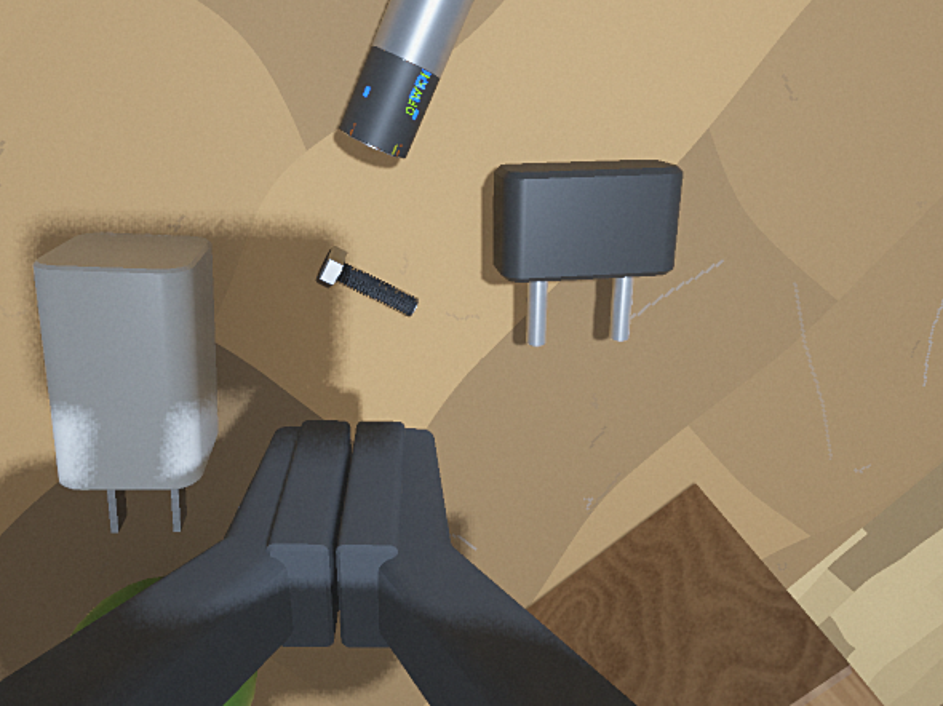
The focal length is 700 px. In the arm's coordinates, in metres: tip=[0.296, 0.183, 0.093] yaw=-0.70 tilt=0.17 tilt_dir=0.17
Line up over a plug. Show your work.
Plug: at (130, 363)
Spot straight below the gripper: (352, 332)
Offset right in the picture ≈ -0.039 m
Offset up in the picture ≈ 0.005 m (as if seen from straight overhead; perspective puts the point's pixel below the landing spot)
Picture right, in the arm's axes = (cos(yaw), sin(yaw)) = (cos(-0.70), sin(-0.70)) = (0.765, -0.644)
Picture up, in the arm's axes = (-sin(yaw), cos(yaw)) = (0.644, 0.765)
Move = offset right × picture right + offset up × picture up = -0.039 × (0.765, -0.644) + 0.005 × (0.644, 0.765) = (-0.027, 0.029) m
New position = tip + move = (0.296, 0.183) + (-0.027, 0.029) = (0.269, 0.212) m
Distance to move = √((-0.027)² + 0.029²) = 0.040 m
Lined up already (within 0.02 m)? 0.040 ≥ 0.02, so no
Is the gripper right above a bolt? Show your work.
Bolt: at (363, 283)
Spot straight below the gripper: (352, 332)
Offset right in the picture ≈ 0.003 m
Offset up in the picture ≈ 0.013 m
Picture right, in the arm's axes = (cos(yaw), sin(yaw)) = (cos(-0.70), sin(-0.70)) = (0.765, -0.644)
Picture up, in the arm's axes = (-sin(yaw), cos(yaw)) = (0.644, 0.765)
Move = offset right × picture right + offset up × picture up = 0.003 × (0.765, -0.644) + 0.013 × (0.644, 0.765) = (0.011, 0.008) m
New position = tip + move = (0.296, 0.183) + (0.011, 0.008) = (0.307, 0.191) m
Distance to move = √(0.011² + 0.008²) = 0.014 m
Lined up (within 0.02 m)? 0.014 < 0.02, so yes
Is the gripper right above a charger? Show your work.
Charger: at (585, 229)
Spot straight below the gripper: (352, 332)
Offset right in the picture ≈ 0.046 m
Offset up in the picture ≈ 0.027 m
Picture right, in the arm's axes = (cos(yaw), sin(yaw)) = (cos(-0.70), sin(-0.70)) = (0.765, -0.644)
Picture up, in the arm's axes = (-sin(yaw), cos(yaw)) = (0.644, 0.765)
Move = offset right × picture right + offset up × picture up = 0.046 × (0.765, -0.644) + 0.027 × (0.644, 0.765) = (0.053, -0.009) m
New position = tip + move = (0.296, 0.183) + (0.053, -0.009) = (0.349, 0.174) m
Distance to move = √(0.053² + (-0.009)²) = 0.054 m
Lined up (within 0.02 m)? 0.054 ≥ 0.02, so no
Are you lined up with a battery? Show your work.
Battery: at (416, 42)
Spot straight below the gripper: (352, 332)
Offset right in the picture ≈ 0.013 m
Offset up in the picture ≈ 0.061 m
Picture right, in the arm's axes = (cos(yaw), sin(yaw)) = (cos(-0.70), sin(-0.70)) = (0.765, -0.644)
Picture up, in the arm's axes = (-sin(yaw), cos(yaw)) = (0.644, 0.765)
Move = offset right × picture right + offset up × picture up = 0.013 × (0.765, -0.644) + 0.061 × (0.644, 0.765) = (0.049, 0.038) m
New position = tip + move = (0.296, 0.183) + (0.049, 0.038) = (0.345, 0.221) m
Distance to move = √(0.049² + 0.038²) = 0.062 m
Lined up (within 0.02 m)? 0.062 ≥ 0.02, so no
